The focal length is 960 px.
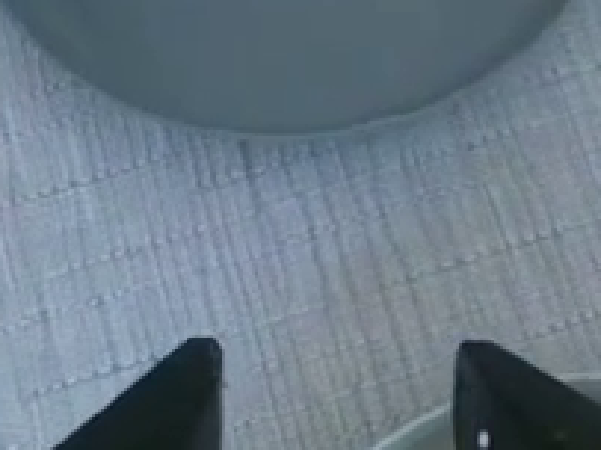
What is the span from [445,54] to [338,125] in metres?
0.036

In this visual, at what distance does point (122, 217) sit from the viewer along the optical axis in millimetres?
270

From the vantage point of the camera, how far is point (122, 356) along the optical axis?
25.9 centimetres

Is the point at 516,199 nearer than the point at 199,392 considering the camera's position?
No

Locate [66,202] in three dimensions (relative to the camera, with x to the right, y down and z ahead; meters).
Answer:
(-0.067, -0.006, 0.272)

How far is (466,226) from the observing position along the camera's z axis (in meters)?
0.264

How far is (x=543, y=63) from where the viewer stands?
27.6cm

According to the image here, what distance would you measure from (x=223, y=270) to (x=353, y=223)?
0.038 metres

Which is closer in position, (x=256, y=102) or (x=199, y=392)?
(x=199, y=392)

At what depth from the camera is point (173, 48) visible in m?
0.278

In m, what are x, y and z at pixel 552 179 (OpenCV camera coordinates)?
(0.068, -0.012, 0.266)

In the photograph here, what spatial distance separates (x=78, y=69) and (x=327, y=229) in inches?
3.26

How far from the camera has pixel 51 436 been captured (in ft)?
0.834

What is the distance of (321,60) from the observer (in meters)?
0.274

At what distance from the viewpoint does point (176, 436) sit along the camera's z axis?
7.9 cm

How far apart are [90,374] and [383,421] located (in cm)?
8.0

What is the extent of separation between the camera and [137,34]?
280mm

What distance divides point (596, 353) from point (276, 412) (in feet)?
0.279

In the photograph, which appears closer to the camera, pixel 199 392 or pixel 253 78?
pixel 199 392

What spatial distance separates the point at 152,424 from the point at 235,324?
0.178 metres

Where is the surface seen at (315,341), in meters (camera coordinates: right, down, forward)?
(0.004, 0.031, 0.257)
